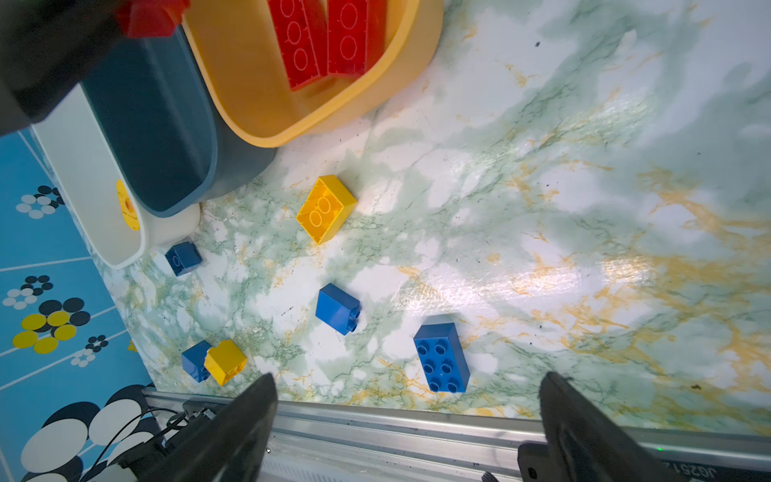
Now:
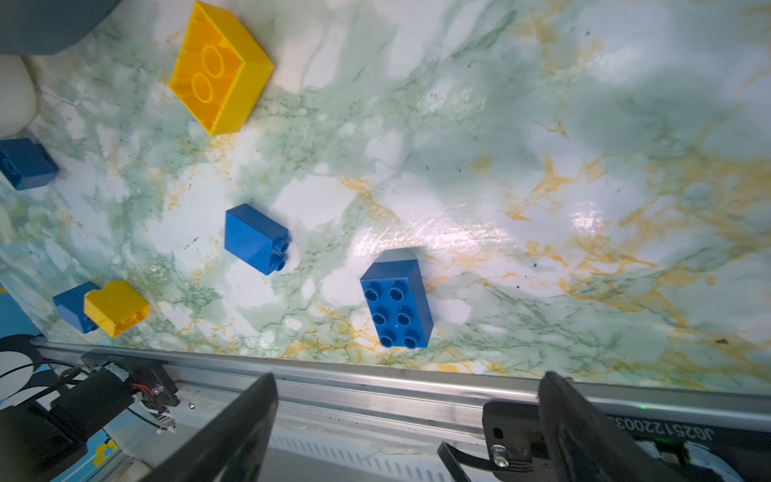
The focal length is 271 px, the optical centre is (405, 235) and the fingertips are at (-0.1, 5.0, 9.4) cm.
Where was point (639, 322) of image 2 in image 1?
[628, 371]
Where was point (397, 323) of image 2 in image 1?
[442, 372]
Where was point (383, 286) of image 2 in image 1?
[430, 343]
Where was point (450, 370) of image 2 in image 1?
[487, 414]
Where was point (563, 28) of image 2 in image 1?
[533, 183]
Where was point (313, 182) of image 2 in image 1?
[379, 269]
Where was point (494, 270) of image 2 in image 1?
[511, 331]
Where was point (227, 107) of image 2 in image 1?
[330, 229]
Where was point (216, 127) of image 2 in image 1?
[322, 240]
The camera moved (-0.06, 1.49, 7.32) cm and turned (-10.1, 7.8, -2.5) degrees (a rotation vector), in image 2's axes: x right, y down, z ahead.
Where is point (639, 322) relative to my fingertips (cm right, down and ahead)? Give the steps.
Match in image 1: (628, 371)
Lens distortion: small
Without the rotation = (628, 371) rotated by (10.1, -7.8, 2.5) degrees = (556, 314)
Parallax in x = 556 - 639 = -83 px
Pixels from centre = 556 - 405 = 151 px
Depth = (focal length * move right - pixels from centre * move ahead) / parallax = (271 * (-0.06) - 151 * 7.32) / (-83) = (-16.26 - 1105.32) / (-83) = -1121.58 / (-83) = 13.5 cm
Right of the camera ≈ 11.6 cm
Down from the camera ≈ 4.1 cm
From the fingertips = (right, down, depth) - fingertips = (11.6, 4.1, 13.5) - (-0.1, 5.0, 9.4) = (11.7, -0.9, 4.1) cm
Between the fingers? no
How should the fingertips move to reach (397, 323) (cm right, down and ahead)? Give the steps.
Match in image 1: (442, 372)
Lens distortion: small
Without the rotation = (442, 372) rotated by (10.1, -7.8, 2.5) degrees = (399, 316)
Parallax in y = 316 - 323 = -7 px, too small to triangulate
Depth ≈ 16.3 cm
Right of the camera ≈ -0.5 cm
Down from the camera ≈ 5.0 cm
From the fingertips = (right, down, depth) - fingertips = (-0.5, 5.0, 16.3) - (-0.1, 5.0, 9.4) = (-0.4, 0.0, 6.9) cm
Between the fingers? no
